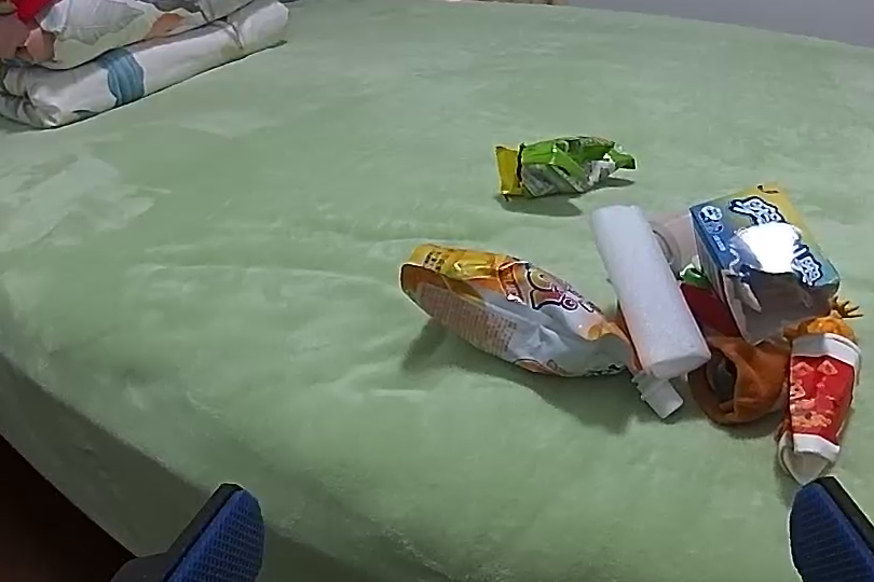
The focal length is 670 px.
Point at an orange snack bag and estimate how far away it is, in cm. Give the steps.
Location: (516, 316)
Edge pixels: (409, 258), (634, 371)
Span in pixels = sqrt((634 - 409)**2 + (371 - 258)**2) = 252 px
Physical span ~ 13.4 cm
Depth = focal length * physical span / span in pixels = 670 * 13.4 / 252 = 35.6 cm
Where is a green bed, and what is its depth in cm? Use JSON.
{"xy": [332, 213], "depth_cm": 54.9}
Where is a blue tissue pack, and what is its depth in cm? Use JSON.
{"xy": [764, 257], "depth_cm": 31.2}
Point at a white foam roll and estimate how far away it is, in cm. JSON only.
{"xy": [645, 291], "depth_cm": 34.7}
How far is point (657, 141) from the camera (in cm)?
72.7
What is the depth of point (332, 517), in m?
0.315
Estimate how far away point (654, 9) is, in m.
2.295
